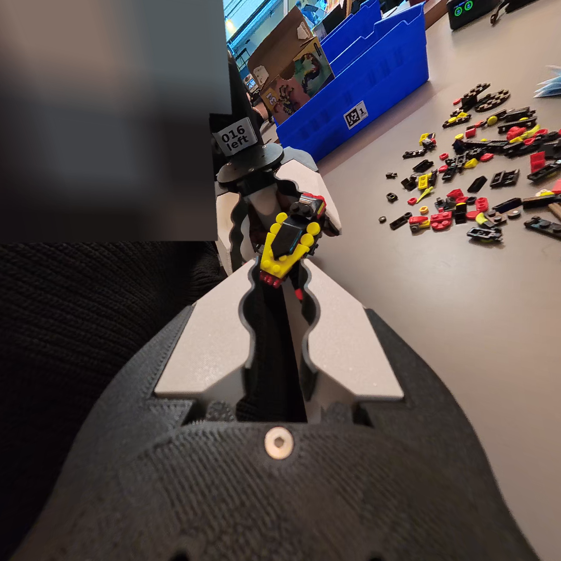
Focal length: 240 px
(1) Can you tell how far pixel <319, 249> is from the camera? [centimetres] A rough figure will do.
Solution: Around 31 centimetres
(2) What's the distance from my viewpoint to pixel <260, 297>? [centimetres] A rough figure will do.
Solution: Around 24 centimetres
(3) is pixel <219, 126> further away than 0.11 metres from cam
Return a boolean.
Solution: True
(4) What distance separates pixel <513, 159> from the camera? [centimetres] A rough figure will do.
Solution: Around 22 centimetres
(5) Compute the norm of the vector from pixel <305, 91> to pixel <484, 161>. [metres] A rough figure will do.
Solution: Around 0.40 metres
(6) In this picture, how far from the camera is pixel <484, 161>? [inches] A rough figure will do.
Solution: Around 9 inches
